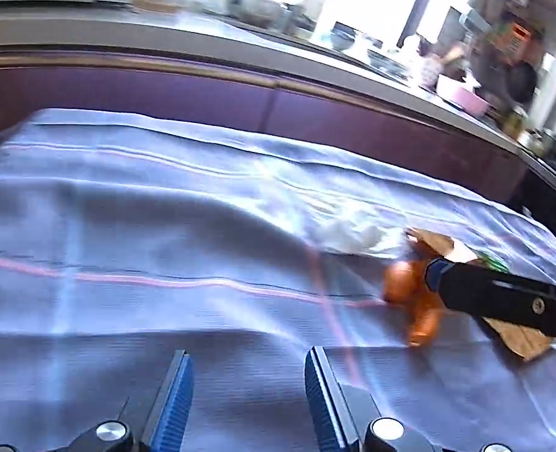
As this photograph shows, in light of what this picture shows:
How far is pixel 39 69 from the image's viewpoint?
1.405 ft

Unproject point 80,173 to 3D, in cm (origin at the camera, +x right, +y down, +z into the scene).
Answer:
(-14.2, -4.1, 24.5)

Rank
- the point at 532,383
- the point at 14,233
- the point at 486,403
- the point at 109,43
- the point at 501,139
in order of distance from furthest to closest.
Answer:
the point at 501,139 → the point at 109,43 → the point at 532,383 → the point at 486,403 → the point at 14,233

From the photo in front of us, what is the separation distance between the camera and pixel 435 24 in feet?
4.878

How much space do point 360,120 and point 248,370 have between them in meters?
0.761

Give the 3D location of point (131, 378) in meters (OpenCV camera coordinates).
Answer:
(-0.062, 0.064, 0.141)

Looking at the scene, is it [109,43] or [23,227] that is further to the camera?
[109,43]

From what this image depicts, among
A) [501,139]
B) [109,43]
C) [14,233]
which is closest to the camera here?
[14,233]

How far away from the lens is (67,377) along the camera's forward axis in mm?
129

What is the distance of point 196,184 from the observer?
0.951ft

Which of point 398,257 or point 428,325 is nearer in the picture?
point 428,325

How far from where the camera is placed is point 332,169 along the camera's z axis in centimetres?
42.4

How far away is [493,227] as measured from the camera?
0.492 m

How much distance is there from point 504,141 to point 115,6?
54.20 inches

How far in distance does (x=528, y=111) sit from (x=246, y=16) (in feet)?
5.267

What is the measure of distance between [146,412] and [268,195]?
0.814 feet

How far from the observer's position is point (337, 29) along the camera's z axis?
1.245 metres

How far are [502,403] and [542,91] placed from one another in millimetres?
2103

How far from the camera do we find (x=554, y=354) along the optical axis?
0.288 metres

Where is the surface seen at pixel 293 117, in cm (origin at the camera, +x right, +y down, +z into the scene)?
(3.4, -21.5, 73.1)

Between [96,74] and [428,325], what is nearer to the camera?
[428,325]

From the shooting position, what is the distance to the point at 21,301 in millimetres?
148

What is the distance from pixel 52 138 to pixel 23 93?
262 millimetres
